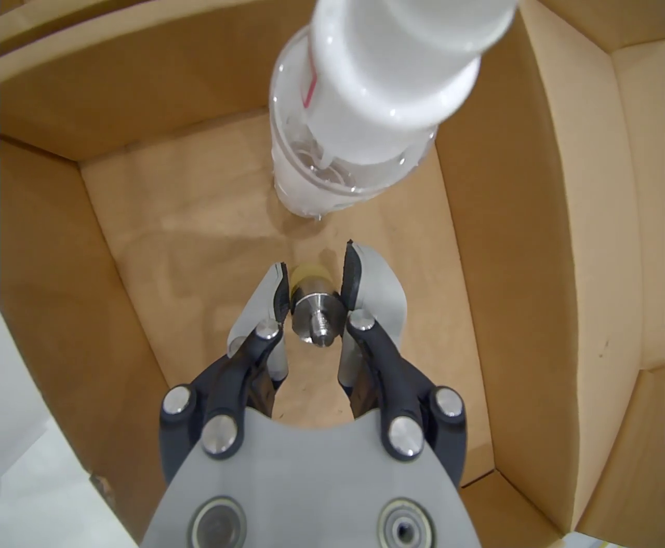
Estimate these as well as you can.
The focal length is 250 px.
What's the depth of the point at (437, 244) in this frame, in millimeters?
Its depth is about 167 mm.
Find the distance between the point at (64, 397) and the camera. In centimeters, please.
That's 8 cm.
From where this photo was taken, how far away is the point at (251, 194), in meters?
That's 0.14 m.
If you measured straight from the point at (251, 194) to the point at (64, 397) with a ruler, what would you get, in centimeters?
Looks like 12 cm.
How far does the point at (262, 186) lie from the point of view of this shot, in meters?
About 0.14 m.
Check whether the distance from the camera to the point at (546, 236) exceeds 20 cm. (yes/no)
no
